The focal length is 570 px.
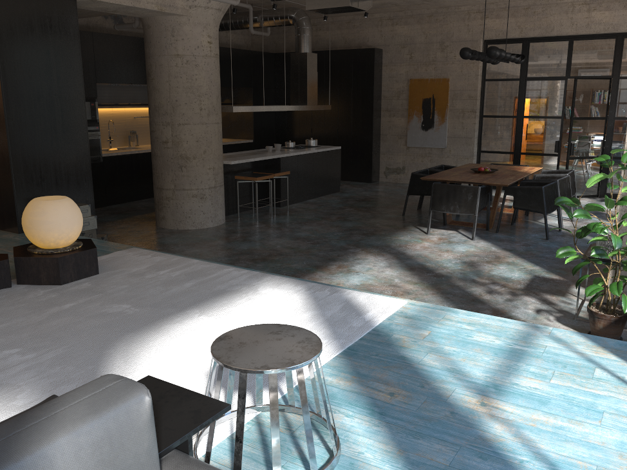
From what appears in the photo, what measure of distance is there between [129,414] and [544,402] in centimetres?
211

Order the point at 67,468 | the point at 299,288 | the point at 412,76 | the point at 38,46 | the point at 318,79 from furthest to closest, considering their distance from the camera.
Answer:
1. the point at 318,79
2. the point at 412,76
3. the point at 38,46
4. the point at 299,288
5. the point at 67,468

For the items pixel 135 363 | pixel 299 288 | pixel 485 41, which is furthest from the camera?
pixel 485 41

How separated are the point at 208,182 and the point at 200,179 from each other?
0.14m

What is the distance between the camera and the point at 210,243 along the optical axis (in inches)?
306

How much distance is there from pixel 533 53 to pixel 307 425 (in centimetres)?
1125

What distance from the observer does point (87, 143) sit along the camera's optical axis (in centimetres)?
690

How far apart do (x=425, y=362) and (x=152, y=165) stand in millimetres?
6465

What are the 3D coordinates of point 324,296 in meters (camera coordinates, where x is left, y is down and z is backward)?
(-0.08, 0.46, -4.28)

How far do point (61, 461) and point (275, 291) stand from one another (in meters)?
3.08

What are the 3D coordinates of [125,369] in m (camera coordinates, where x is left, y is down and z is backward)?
(1.03, 0.74, -3.13)

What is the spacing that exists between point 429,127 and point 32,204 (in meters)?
9.68

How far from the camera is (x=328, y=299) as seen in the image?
4222mm

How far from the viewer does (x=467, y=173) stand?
906 cm

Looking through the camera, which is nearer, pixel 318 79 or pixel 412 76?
pixel 412 76

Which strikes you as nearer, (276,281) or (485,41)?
(276,281)

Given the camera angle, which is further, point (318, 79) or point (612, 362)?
point (318, 79)

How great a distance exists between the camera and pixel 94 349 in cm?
338

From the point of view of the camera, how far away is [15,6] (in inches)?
235

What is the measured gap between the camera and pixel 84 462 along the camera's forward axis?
1.36m

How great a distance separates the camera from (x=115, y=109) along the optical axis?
11515 millimetres

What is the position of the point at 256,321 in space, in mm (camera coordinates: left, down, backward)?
(379, 577, -3809)

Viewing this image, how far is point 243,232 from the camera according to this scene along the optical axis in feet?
27.6
